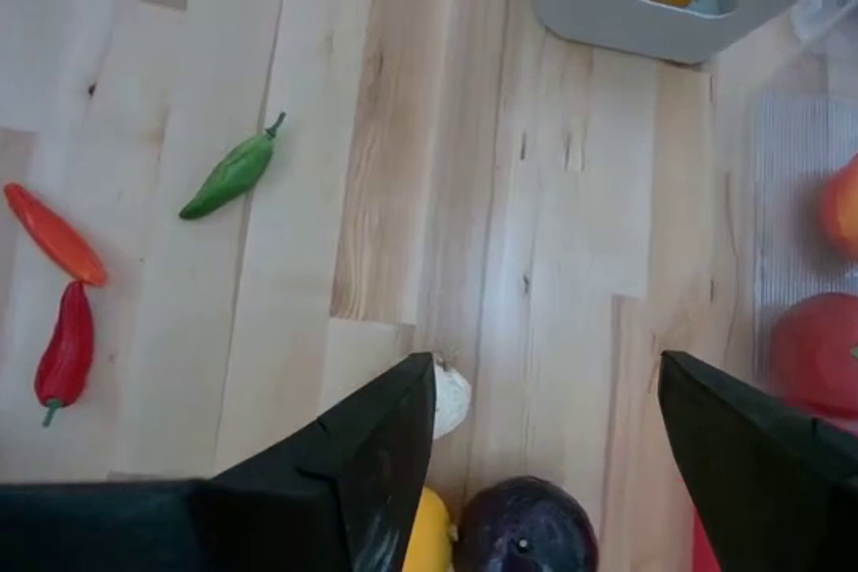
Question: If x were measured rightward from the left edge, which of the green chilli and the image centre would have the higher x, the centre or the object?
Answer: The centre.

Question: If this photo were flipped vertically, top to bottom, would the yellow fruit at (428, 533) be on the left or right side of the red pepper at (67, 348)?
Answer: Right.

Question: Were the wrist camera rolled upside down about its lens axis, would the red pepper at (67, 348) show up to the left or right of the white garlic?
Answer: Right.

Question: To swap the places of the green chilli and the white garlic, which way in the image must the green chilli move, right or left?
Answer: Right.

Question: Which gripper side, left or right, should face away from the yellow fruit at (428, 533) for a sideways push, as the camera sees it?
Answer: Right.

